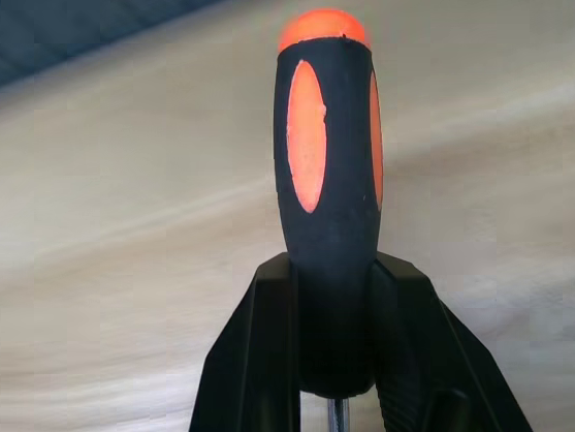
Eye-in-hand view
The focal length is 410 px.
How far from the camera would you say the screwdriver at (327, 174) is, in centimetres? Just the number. 8.3
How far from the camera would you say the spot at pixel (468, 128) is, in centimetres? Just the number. 15.2
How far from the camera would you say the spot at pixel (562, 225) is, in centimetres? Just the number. 13.3
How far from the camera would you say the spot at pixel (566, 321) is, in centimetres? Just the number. 12.4
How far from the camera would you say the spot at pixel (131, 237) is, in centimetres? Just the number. 18.6
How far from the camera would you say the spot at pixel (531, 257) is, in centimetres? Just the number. 13.3
